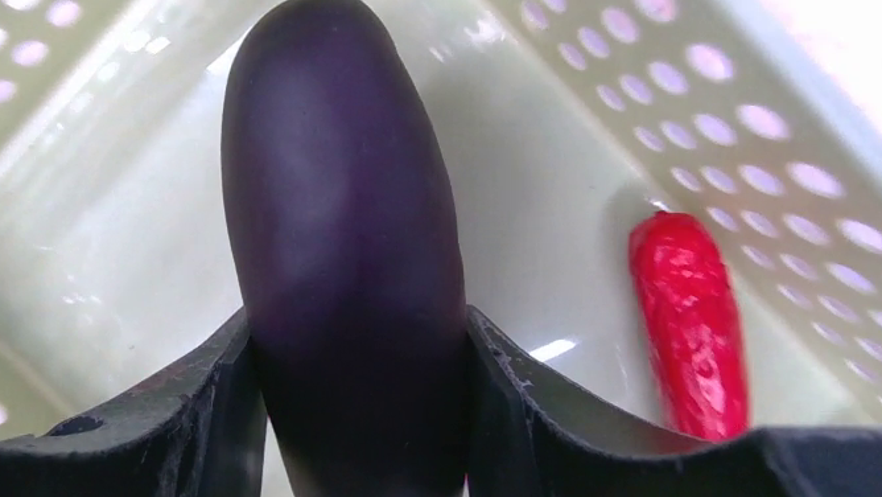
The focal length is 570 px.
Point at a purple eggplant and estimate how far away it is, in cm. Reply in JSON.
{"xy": [336, 183], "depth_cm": 9.6}
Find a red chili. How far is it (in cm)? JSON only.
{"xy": [681, 279], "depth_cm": 15.1}
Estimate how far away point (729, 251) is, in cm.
17.0
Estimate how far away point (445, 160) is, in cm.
17.7
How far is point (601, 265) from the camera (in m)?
0.178
